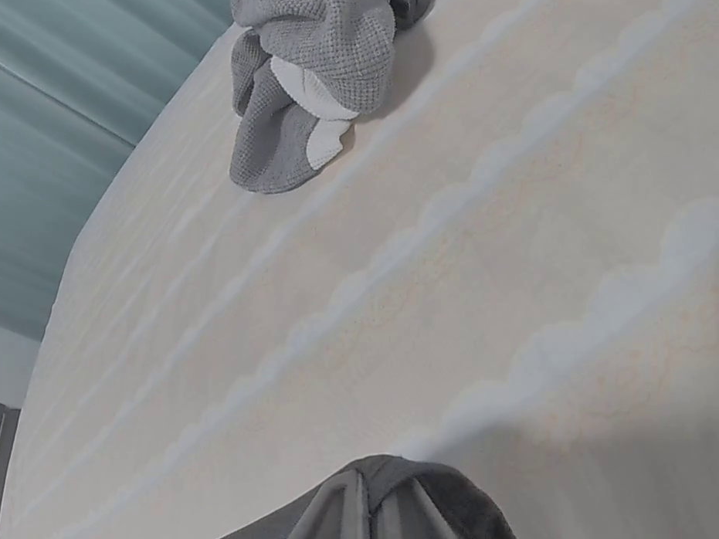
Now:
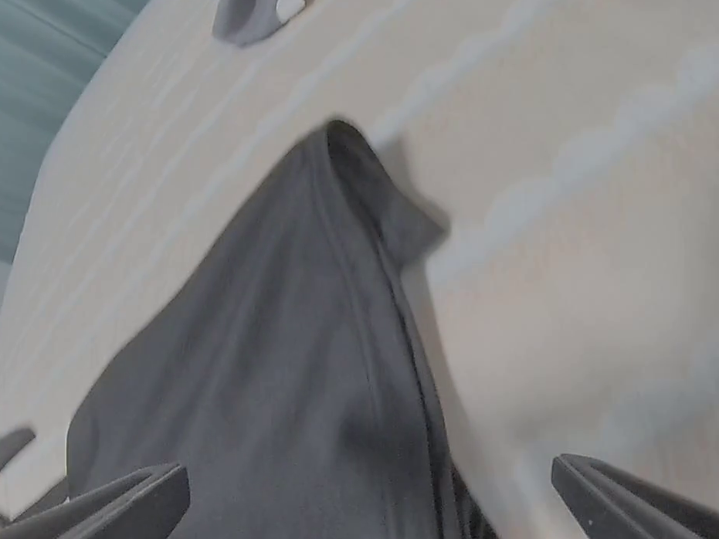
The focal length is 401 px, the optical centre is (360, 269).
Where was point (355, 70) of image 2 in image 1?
[426, 290]
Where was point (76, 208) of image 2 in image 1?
[92, 333]
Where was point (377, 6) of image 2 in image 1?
[448, 177]
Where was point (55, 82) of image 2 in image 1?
[84, 167]
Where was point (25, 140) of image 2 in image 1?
[55, 222]
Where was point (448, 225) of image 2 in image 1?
out of view
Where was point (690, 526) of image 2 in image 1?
on the gripper
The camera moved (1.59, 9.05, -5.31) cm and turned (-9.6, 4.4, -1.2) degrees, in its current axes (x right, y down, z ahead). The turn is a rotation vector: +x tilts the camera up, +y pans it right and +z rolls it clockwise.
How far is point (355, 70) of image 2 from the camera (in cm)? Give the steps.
In image 1: (426, 290)
Lens distortion: too large to triangulate
Estimated depth ≈ 20.4 cm
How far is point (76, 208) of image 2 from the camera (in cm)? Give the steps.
In image 1: (92, 333)
Lens distortion: too large to triangulate
Estimated depth ≈ 51.8 cm
